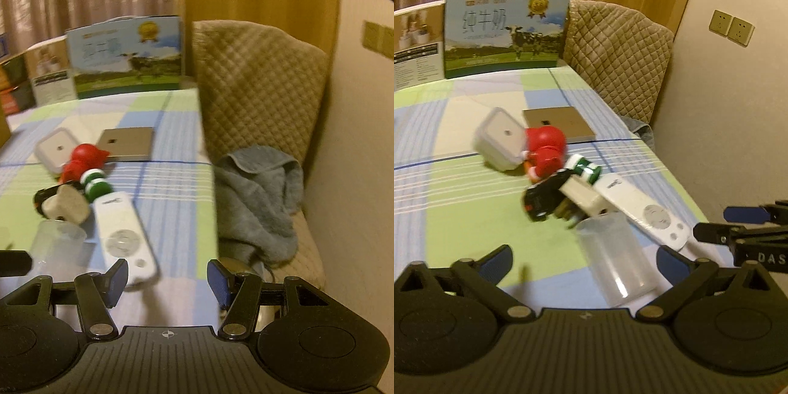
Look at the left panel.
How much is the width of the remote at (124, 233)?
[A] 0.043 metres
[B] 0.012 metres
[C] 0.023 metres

A

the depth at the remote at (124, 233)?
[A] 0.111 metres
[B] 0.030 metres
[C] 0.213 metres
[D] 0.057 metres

C

